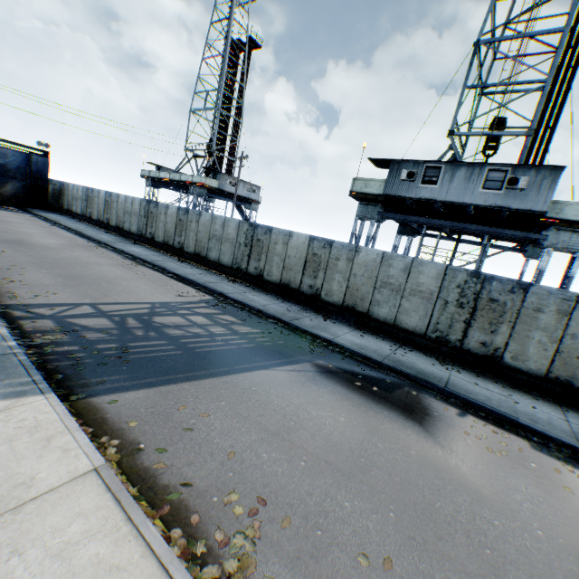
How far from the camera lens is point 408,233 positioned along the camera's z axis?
81.7 feet

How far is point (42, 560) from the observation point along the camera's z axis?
2.71 metres

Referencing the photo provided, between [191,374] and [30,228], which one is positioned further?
[30,228]

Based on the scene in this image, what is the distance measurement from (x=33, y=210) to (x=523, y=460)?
132 ft

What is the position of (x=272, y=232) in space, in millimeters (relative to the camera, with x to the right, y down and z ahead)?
(-888, -3049, 15367)

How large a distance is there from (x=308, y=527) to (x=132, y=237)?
977 inches

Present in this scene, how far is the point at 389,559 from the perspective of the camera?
3.57m

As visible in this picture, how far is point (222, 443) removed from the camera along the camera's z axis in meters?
4.82

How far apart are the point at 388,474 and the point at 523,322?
25.8 feet

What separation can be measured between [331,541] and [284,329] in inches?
295

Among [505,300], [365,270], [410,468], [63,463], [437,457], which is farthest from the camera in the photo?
[365,270]

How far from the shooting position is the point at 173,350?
755 cm

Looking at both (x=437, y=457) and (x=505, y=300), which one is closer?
(x=437, y=457)

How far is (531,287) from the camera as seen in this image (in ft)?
30.9

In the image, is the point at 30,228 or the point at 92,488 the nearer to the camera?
the point at 92,488

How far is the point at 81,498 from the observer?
3314 millimetres

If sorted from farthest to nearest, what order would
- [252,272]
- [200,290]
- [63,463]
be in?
[252,272]
[200,290]
[63,463]

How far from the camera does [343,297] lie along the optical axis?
13.2 meters

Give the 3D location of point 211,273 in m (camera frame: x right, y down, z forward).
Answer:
(-4.65, -0.94, 17.19)

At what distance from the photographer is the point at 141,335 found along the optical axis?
316 inches

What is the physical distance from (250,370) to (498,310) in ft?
28.4

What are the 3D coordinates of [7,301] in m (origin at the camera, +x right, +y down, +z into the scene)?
(-8.08, 0.35, 8.30)

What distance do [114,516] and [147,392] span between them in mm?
2686
